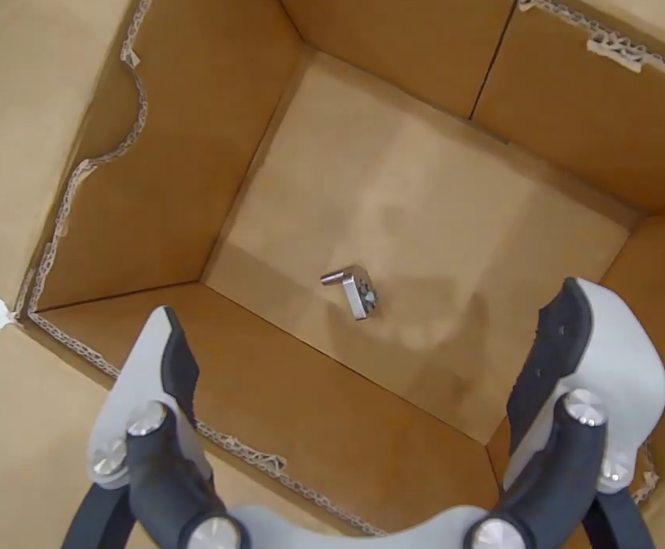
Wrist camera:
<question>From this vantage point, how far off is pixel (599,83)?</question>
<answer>about 14.9 centimeters</answer>
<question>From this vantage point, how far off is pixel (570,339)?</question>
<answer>about 8.4 centimeters</answer>
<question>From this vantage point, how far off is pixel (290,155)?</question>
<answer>about 31.0 centimeters</answer>
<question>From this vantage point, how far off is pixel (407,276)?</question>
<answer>about 29.9 centimeters</answer>
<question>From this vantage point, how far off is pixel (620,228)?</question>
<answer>about 25.6 centimeters</answer>
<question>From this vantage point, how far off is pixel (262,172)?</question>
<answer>about 31.7 centimeters</answer>
